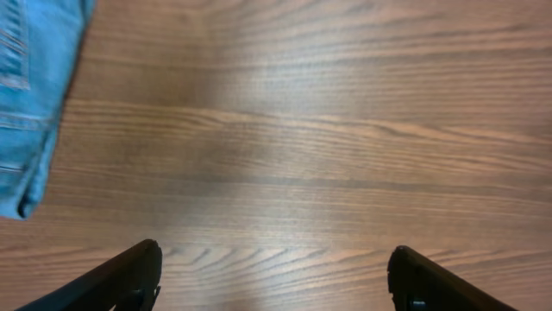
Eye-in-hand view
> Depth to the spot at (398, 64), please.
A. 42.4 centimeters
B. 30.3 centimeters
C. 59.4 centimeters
B
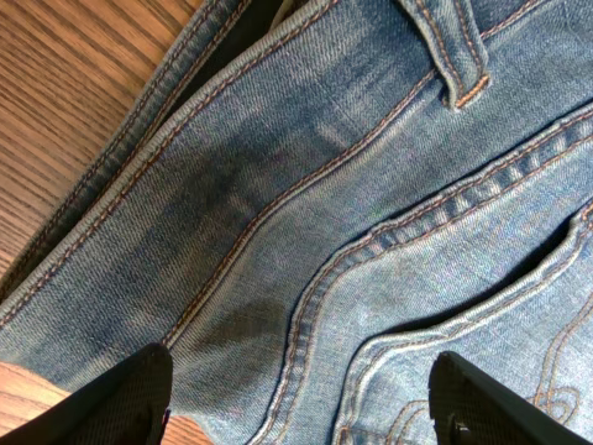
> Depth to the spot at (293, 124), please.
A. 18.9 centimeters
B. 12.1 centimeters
B
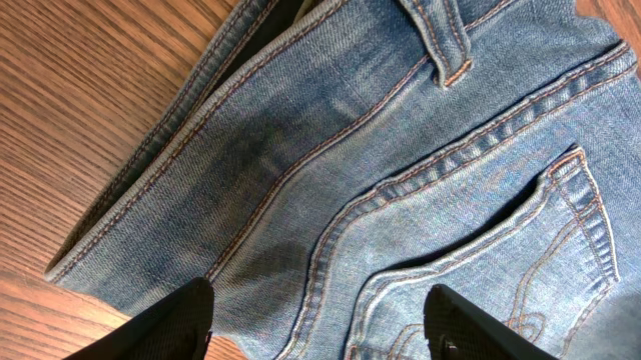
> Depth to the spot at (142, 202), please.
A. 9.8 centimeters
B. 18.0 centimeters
A
